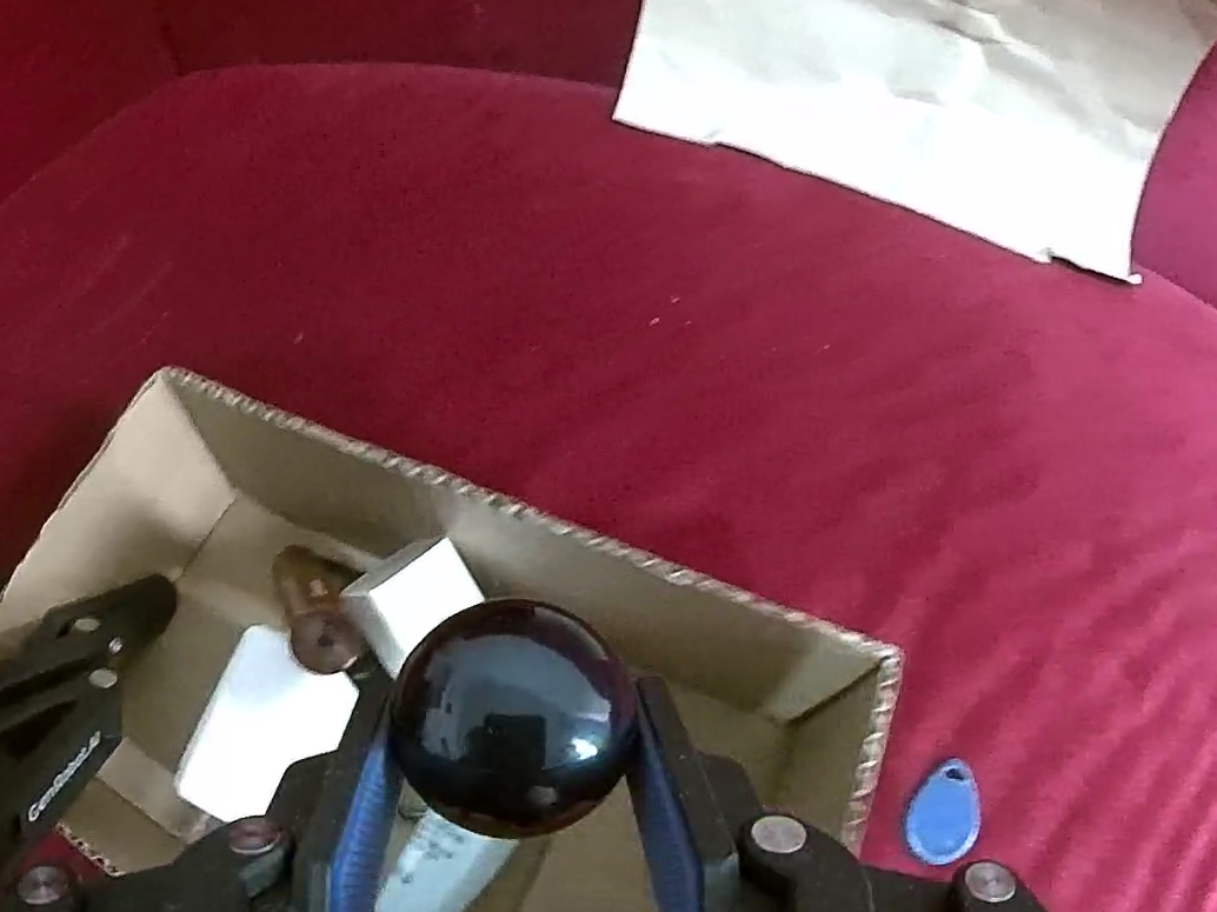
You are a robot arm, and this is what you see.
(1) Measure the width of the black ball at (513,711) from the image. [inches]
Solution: about 1.4 in
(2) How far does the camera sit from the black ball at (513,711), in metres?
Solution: about 0.097 m
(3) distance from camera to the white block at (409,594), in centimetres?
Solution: about 18.4 cm
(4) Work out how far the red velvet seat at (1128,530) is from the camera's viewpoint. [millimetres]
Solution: about 219 mm
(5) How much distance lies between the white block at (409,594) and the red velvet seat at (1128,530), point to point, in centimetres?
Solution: about 28.0 cm
